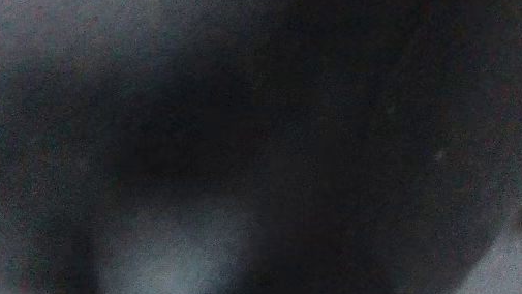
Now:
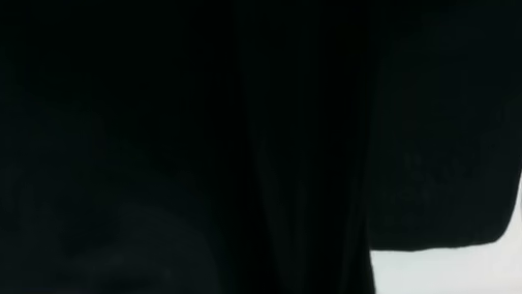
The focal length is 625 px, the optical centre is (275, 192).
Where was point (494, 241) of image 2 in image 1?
out of view
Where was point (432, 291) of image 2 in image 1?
out of view
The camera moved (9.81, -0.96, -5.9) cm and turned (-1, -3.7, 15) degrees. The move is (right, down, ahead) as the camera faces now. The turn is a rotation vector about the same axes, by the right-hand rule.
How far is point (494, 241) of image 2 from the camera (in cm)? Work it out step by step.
Match in image 1: out of view, so can't triangulate
Estimated depth ~ 25.6 cm
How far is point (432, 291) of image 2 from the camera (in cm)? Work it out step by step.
Match in image 1: out of view, so can't triangulate
Estimated depth ~ 25.8 cm
